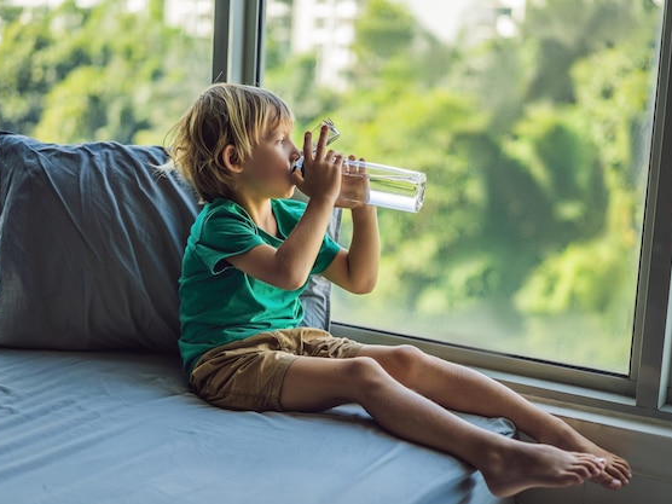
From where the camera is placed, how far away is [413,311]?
2.01m

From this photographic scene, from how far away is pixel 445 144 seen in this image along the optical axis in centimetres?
192

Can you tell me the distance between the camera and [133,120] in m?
2.34

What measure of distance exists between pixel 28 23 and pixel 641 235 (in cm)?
167

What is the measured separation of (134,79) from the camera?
2.33 meters

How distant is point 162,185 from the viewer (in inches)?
75.6

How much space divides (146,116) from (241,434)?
113 cm

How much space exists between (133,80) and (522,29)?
1.01 m

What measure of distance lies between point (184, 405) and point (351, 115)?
0.78 meters

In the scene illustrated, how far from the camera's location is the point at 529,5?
1.80 m

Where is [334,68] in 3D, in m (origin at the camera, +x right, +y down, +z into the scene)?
(0.00, -0.40, 2.05)

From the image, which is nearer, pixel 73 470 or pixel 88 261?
pixel 73 470

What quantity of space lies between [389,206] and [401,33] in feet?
1.35

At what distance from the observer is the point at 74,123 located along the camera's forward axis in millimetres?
2435

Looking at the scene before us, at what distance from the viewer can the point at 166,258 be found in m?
1.86

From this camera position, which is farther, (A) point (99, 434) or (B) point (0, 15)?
(B) point (0, 15)

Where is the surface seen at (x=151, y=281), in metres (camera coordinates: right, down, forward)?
(-0.36, 0.06, 1.84)

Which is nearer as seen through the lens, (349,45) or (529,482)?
(529,482)

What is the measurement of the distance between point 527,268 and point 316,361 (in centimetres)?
54

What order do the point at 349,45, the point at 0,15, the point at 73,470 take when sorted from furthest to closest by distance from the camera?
the point at 0,15 → the point at 349,45 → the point at 73,470

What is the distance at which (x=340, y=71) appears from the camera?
2.04 m

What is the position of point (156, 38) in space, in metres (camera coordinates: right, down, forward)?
(-0.44, -0.52, 2.29)

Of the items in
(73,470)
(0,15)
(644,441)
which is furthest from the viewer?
(0,15)
